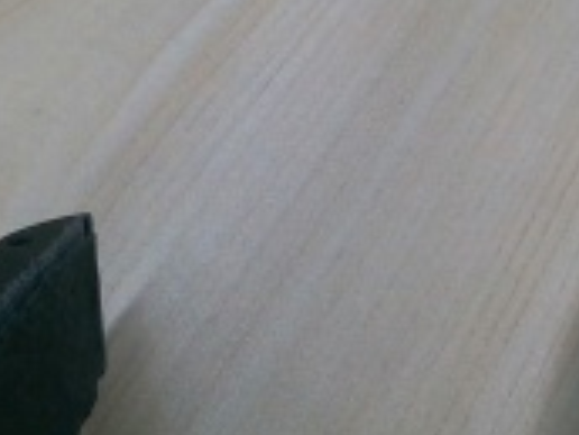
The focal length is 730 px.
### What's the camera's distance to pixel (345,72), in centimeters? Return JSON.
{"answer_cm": 12.6}

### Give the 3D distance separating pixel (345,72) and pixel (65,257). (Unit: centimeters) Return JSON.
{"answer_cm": 6.4}

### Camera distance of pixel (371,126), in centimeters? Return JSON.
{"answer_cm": 12.1}

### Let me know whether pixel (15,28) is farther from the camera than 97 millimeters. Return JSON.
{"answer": true}

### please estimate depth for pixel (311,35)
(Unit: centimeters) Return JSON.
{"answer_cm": 13.1}

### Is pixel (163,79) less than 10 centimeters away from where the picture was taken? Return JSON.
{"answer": false}

